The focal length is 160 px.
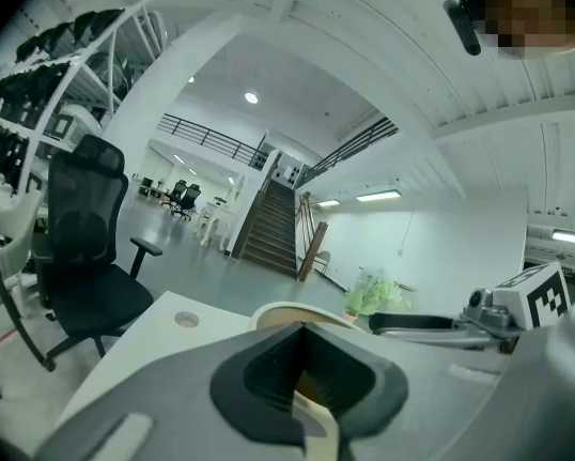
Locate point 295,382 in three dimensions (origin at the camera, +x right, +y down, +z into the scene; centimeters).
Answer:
(0.3, 10.0, 8.1)

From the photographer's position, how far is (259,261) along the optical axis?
9.808ft

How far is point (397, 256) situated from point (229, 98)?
652.6 centimetres

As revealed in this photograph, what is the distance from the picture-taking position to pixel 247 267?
8.415 feet

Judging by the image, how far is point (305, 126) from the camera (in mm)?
5043

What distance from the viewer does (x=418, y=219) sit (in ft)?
7.62

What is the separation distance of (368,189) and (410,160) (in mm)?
1495

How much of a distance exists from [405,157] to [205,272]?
3016 millimetres

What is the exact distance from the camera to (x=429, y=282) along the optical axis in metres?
1.78

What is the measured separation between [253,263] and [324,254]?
199.1cm

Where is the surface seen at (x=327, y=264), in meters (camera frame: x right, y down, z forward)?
(1.041, 0.891, 4.041)

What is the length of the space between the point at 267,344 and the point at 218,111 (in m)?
6.76

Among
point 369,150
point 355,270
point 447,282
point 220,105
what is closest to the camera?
point 447,282

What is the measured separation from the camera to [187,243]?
2.48m

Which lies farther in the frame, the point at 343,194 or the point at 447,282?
the point at 343,194

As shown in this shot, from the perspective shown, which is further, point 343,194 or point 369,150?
point 343,194

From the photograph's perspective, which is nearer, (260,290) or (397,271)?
(260,290)

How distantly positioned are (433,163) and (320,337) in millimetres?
2756

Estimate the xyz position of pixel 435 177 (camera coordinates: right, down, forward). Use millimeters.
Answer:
(2345, -915, 1943)

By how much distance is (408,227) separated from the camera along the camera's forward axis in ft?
8.04

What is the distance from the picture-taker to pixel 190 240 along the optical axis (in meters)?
2.69

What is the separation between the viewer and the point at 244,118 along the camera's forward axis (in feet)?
16.99

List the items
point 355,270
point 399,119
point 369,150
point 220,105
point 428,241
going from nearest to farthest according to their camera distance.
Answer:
point 399,119, point 428,241, point 369,150, point 355,270, point 220,105
